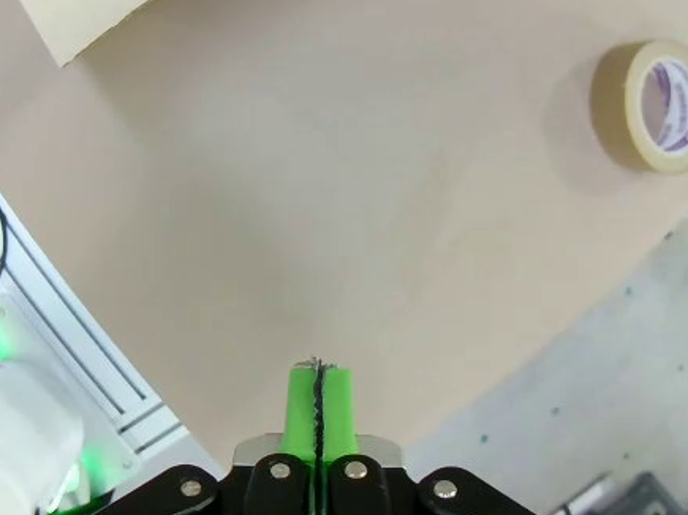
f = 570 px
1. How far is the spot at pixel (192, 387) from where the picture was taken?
The camera is 41.7 cm from the spot at pixel (192, 387).
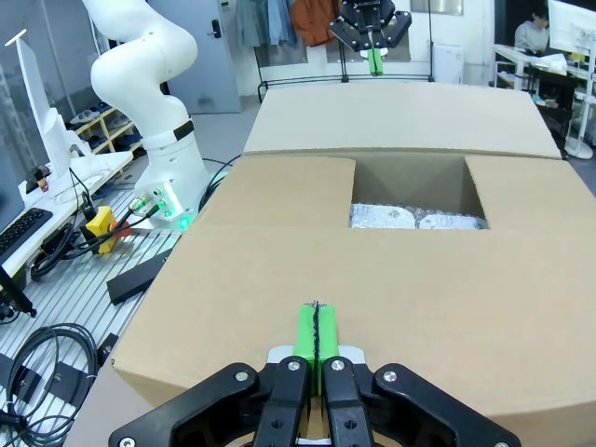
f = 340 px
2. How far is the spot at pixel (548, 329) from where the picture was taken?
The camera is 13.5 cm from the spot at pixel (548, 329).
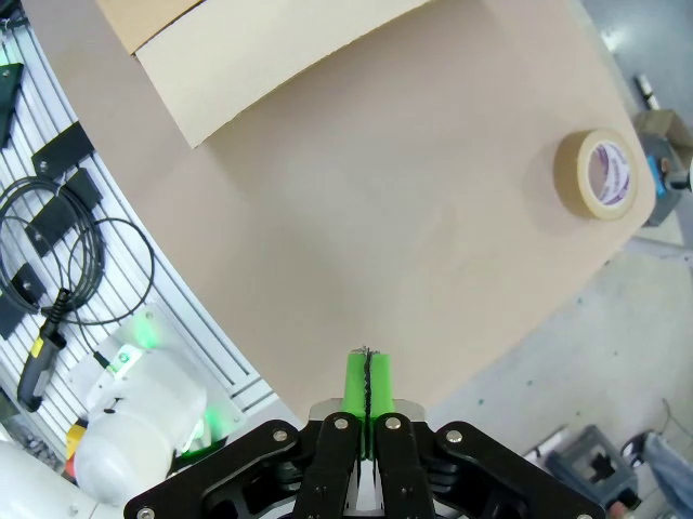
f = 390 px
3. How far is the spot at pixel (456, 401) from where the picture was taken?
The camera is 148.6 cm from the spot at pixel (456, 401).
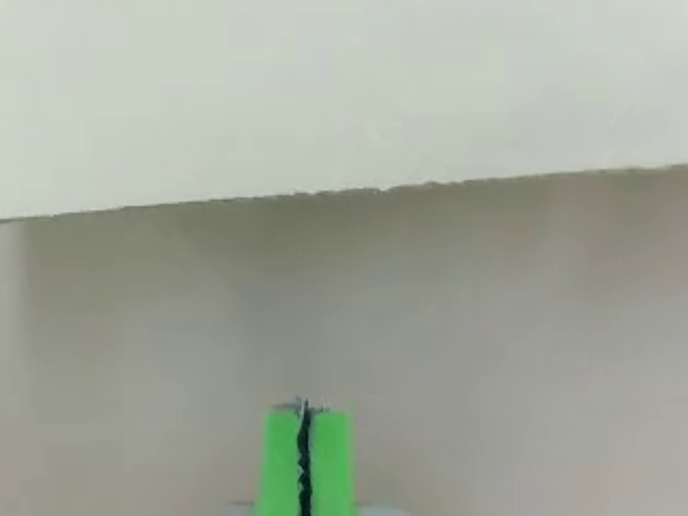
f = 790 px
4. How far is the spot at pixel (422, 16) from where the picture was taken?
The camera is 19.5 cm from the spot at pixel (422, 16).
